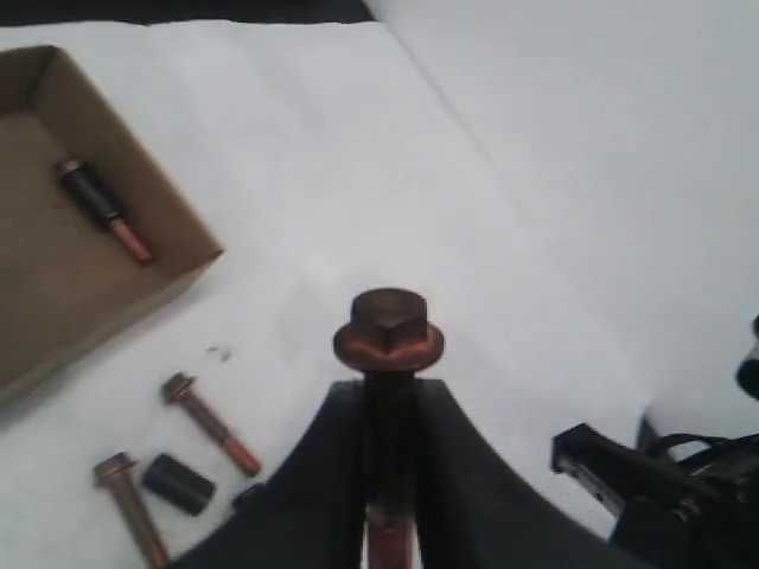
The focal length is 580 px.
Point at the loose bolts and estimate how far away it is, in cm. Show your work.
Location: (210, 421)
Endpoints: (168, 379), (259, 463)
Size in pixels = sqrt((259 - 168)^2 + (463 - 379)^2) = 124 px
Physical size: about 7.8 cm
Distance from the camera = focal length * physical size / size in pixels = 580 * 7.8 / 124 = 36.5 cm
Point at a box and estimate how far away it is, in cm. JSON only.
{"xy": [177, 225], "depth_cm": 37.8}
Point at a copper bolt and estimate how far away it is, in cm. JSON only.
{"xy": [388, 332], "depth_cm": 9.6}
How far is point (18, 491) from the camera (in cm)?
27.9
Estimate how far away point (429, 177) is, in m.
0.735
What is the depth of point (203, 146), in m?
0.535
